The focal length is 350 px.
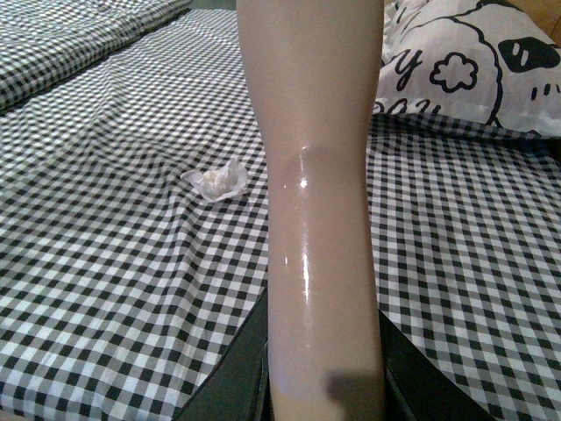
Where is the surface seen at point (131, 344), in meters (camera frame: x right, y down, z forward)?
(-0.143, 0.124, 0.331)

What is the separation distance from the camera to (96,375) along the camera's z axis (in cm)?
30.9

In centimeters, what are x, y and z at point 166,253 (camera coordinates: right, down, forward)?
(-13.6, 4.8, 41.7)

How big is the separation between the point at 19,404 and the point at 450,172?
24.35 inches

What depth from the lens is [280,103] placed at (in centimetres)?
9.1

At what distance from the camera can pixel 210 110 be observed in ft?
2.377

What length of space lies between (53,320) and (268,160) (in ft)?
1.182

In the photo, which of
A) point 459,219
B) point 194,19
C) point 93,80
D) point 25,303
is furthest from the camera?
point 194,19

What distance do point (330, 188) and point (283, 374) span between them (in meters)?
0.040

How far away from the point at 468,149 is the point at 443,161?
7.3 cm

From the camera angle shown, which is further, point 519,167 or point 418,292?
point 519,167

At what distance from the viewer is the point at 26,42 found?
2.604ft

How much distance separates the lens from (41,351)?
32.4 cm

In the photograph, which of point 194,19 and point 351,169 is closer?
point 351,169

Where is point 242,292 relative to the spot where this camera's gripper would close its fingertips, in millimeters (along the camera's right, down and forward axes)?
(-49, 63, 281)

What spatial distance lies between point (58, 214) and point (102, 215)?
59mm

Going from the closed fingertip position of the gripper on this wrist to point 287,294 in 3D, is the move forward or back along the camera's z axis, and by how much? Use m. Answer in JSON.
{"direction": "back", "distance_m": 0.027}

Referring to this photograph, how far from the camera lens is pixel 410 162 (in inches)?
23.11

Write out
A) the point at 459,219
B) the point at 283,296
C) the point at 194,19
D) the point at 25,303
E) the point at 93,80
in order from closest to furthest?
the point at 283,296 < the point at 25,303 < the point at 459,219 < the point at 93,80 < the point at 194,19

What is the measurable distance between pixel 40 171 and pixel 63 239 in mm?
173

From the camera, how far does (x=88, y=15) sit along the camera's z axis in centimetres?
102.4

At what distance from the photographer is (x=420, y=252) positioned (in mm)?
433

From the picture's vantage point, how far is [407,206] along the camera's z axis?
499mm

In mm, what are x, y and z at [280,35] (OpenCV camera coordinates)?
(0, -48, 93)

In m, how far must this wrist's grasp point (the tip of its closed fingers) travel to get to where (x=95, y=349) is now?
0.306

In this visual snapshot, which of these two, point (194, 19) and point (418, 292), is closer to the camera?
point (418, 292)

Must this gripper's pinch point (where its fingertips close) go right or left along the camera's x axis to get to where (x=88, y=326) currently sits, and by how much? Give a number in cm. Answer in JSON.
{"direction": "left", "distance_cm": 19.8}
